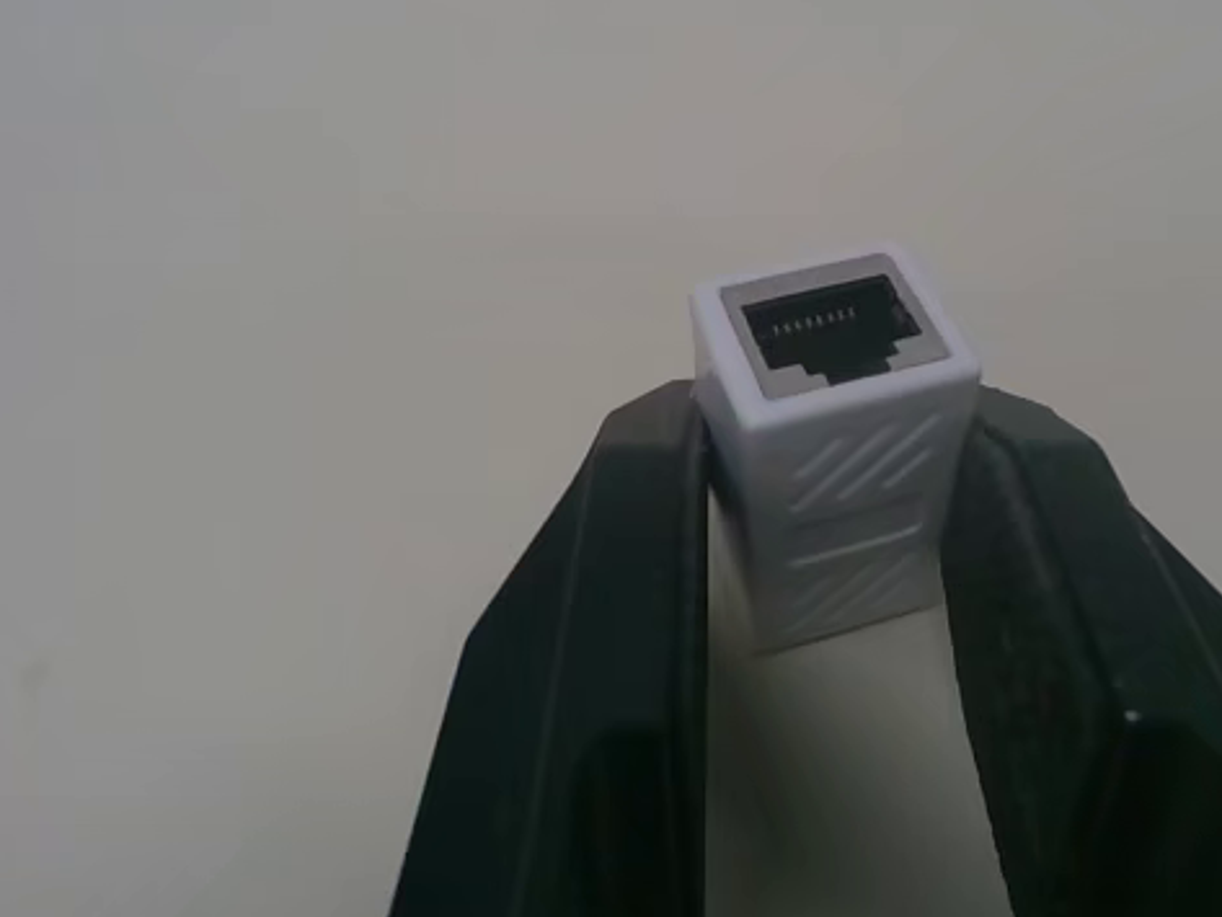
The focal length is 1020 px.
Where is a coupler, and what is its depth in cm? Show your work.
Location: (838, 409)
Endpoints: (727, 470), (973, 410)
Size in pixels = sqrt((973 - 727)**2 + (470 - 410)**2) = 253 px
Actual size ~ 2.1 cm
Distance = focal length * actual size / size in pixels = 1020 * 2.1 / 253 = 8.5 cm
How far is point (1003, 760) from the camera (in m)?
0.07
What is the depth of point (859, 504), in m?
0.09
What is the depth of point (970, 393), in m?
0.08
